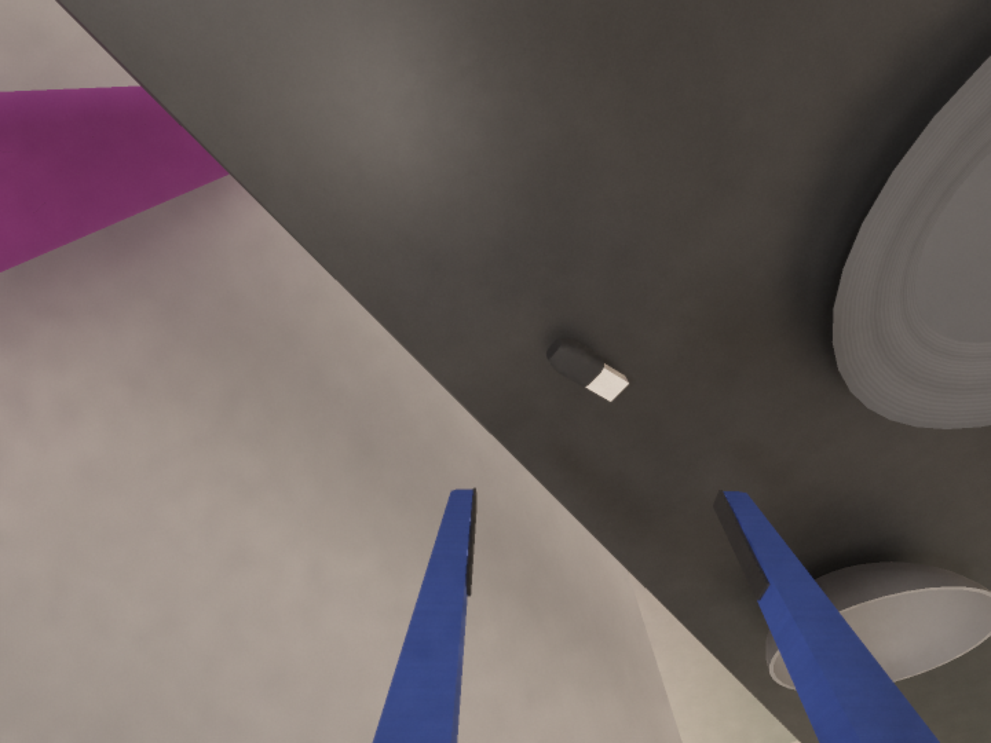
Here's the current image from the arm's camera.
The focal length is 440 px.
**Question:** What left-right shift would put the TCP in line with the bowl at (903,619)? Answer in a sentence.
**Answer:** Measured sideways from the fingers, the position of the bowl at (903,619) is 28.4 cm to the right.

**Question:** how much distance between gripper fingers and pixel (402,586)
Answer in a sentence.
**Answer:** Measured at the fingertips, my distance to pixel (402,586) is 40.9 cm.

**Question:** Current distance from fingertips to the plug at (585,368)? Answer in a sentence.
**Answer:** The Euclidean distance from the gripper fingertips to the plug at (585,368) is 6.3 cm.

**Question:** How far do the arm's fingertips sit from pixel (62,376)? Answer in a sentence.
**Answer:** Right now, pixel (62,376) is 38.2 cm from the gripper tips.

**Question:** If we only count the gripper's forward direction, how far is the bowl at (903,619) from the fingertips? Answer in a sentence.
**Answer:** The forward distance from the fingertips along the approach axis to the bowl at (903,619) is 7.9 cm.

